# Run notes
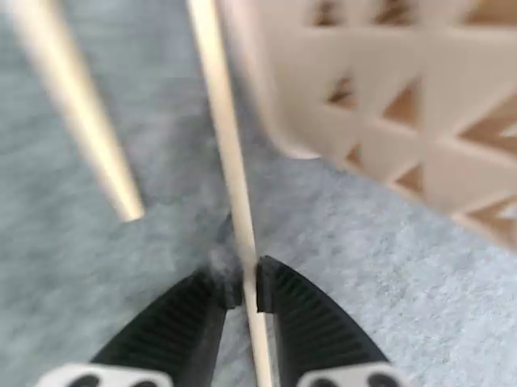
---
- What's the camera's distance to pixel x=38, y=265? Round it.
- Around 4 inches.
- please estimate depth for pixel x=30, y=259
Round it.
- Around 4 inches.
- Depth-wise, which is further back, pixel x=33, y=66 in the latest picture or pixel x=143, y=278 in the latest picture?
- Pixel x=143, y=278 in the latest picture.
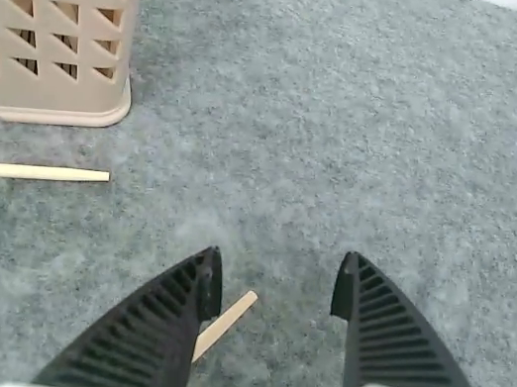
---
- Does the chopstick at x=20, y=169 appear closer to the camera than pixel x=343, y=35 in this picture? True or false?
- True.
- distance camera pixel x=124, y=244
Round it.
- Around 7 inches.
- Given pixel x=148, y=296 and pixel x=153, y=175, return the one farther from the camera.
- Pixel x=153, y=175.
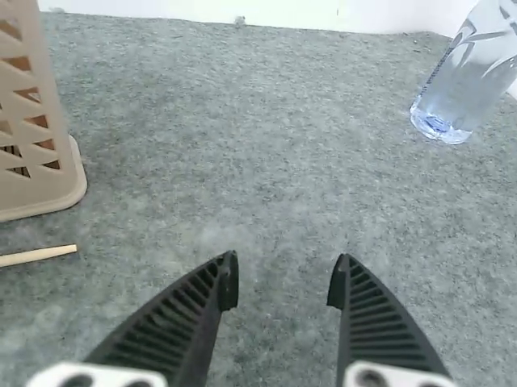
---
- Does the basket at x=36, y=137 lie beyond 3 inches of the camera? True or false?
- True.
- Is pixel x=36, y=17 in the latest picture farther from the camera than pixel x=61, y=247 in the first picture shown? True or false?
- True.
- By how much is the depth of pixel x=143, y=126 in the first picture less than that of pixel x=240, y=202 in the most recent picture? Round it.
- 5 inches.
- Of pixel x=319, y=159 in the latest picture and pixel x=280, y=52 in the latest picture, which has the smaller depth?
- Pixel x=319, y=159 in the latest picture.
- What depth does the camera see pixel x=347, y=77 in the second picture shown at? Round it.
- Around 11 inches.
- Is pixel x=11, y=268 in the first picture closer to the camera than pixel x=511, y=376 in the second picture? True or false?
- True.
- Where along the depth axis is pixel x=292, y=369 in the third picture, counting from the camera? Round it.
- Around 7 inches.
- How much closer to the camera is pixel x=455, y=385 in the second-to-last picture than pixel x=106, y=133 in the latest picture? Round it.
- 6 inches.
